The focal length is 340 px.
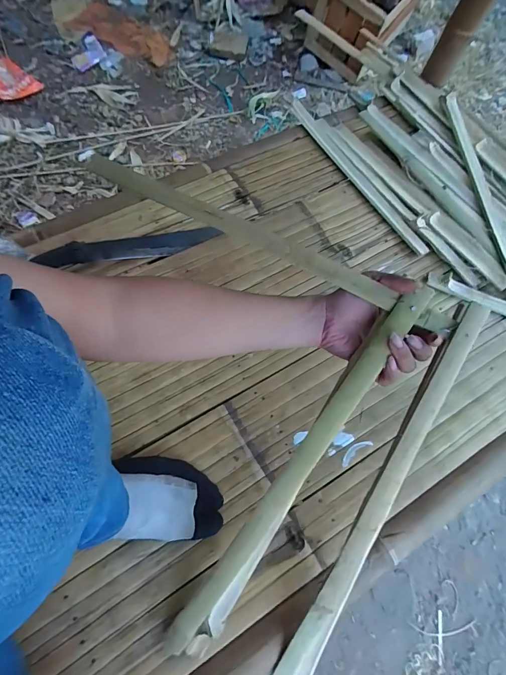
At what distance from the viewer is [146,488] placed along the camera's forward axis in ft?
1.426

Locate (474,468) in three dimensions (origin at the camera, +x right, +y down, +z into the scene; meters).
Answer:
(0.326, 0.193, 0.507)

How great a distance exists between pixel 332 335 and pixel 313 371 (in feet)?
0.564

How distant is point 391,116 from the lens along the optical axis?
82.6cm

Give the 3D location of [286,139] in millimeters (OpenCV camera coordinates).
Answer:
(75, -440, 768)

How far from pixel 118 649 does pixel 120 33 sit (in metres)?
2.880

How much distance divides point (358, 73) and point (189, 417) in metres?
2.192

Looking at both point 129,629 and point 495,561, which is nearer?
point 129,629

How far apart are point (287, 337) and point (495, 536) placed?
1134 millimetres

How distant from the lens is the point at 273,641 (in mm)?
411

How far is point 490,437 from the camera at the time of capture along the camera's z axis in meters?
0.529

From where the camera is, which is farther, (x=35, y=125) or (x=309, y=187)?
(x=35, y=125)

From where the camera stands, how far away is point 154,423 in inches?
20.29

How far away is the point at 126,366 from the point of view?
0.544 meters

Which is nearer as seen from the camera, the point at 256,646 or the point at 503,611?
the point at 256,646

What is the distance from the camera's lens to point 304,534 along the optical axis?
461 mm

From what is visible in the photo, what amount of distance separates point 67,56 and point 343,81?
5.002ft

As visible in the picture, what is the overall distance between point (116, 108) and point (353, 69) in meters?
1.283

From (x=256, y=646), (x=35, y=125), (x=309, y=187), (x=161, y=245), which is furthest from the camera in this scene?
(x=35, y=125)

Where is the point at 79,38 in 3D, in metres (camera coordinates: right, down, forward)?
(-0.969, -1.668, 1.926)

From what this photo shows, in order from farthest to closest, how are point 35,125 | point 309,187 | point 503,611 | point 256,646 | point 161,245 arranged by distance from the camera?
point 35,125
point 503,611
point 309,187
point 161,245
point 256,646

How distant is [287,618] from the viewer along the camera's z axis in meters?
0.423

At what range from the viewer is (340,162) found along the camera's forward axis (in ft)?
2.437
